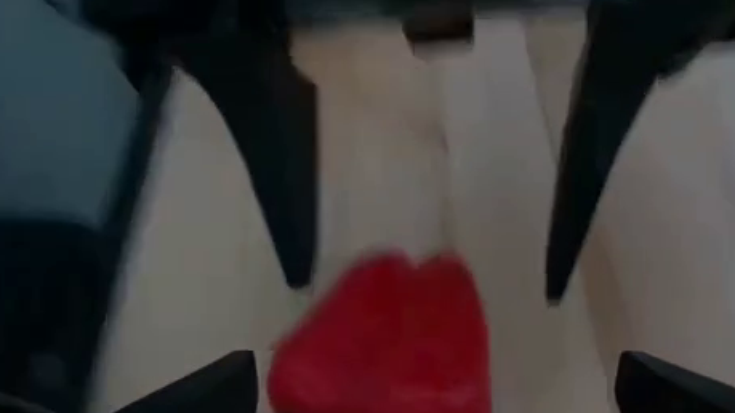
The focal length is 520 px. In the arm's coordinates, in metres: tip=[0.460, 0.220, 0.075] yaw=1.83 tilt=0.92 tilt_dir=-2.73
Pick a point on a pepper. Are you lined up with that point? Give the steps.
Pepper: at (388, 376)
Going straight down, the gripper lands at: (452, 402)
Offset right in the picture ≈ -0.016 m
Offset up in the picture ≈ 0.007 m
Picture right, in the arm's axes = (cos(yaw), sin(yaw)) = (cos(1.83), sin(1.83)) = (-0.256, 0.967)
Picture up, in the arm's axes = (-sin(yaw), cos(yaw)) = (-0.967, -0.256)
Move = offset right × picture right + offset up × picture up = -0.016 × (-0.256, 0.967) + 0.007 × (-0.967, -0.256) = (-0.003, -0.017) m
Goal = tip + move = (0.460, 0.220) + (-0.003, -0.017) = (0.457, 0.203) m
Length of the move = √((-0.003)² + (-0.017)²) = 0.017 m
Lined up (within 0.02 m)? 0.017 < 0.02, so yes
